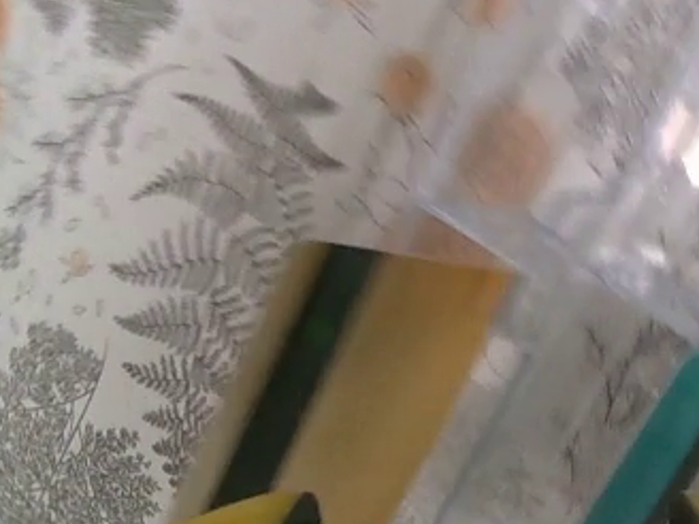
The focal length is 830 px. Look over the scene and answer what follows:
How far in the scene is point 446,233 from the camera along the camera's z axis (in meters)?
0.247

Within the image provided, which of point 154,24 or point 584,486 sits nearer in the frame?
point 584,486

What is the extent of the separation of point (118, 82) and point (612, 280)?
0.205m

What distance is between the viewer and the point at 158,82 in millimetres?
314

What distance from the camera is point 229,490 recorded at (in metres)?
0.139

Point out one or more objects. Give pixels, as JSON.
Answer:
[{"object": "teal credit card", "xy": [642, 505]}]

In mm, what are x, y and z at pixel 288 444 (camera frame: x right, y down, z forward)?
(-9, 29, 138)

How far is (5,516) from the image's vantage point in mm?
381

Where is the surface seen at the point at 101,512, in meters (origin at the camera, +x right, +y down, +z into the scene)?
(-0.095, 0.097, 0.344)

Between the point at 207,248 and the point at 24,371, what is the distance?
0.117m

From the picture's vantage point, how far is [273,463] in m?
0.138

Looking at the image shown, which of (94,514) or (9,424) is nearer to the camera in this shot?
(94,514)

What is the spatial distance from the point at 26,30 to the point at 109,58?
53 mm

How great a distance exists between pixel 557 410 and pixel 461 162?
0.076m

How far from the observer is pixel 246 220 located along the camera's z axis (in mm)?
293

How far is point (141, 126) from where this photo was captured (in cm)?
32.1

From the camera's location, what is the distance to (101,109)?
0.334m
